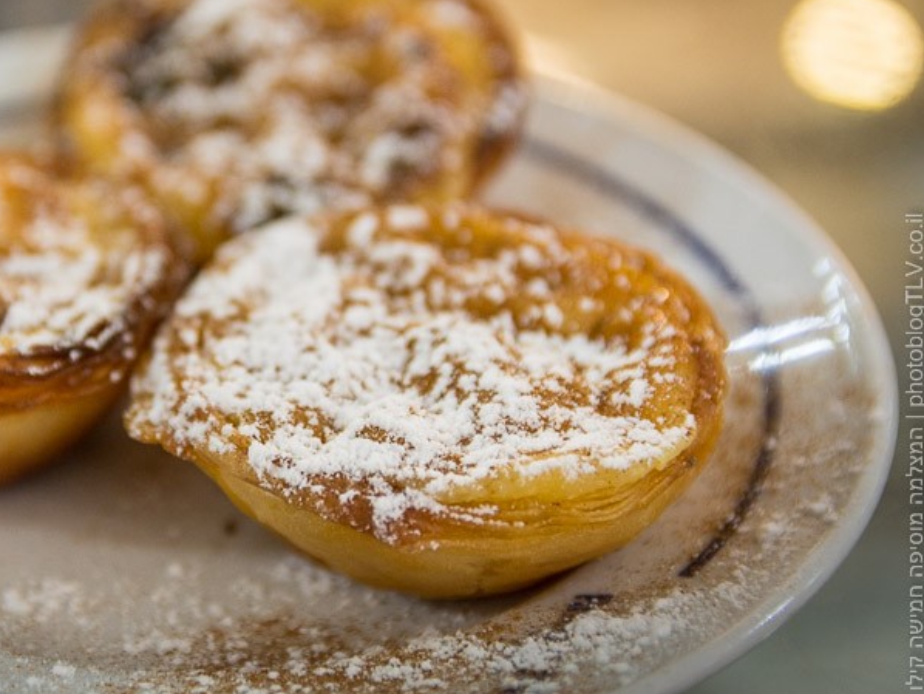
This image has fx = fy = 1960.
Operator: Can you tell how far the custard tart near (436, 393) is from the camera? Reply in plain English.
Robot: The range from the camera to the custard tart near (436, 393) is 248mm.
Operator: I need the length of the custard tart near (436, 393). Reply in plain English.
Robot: Judging from the image, the custard tart near (436, 393) is about 74mm long.
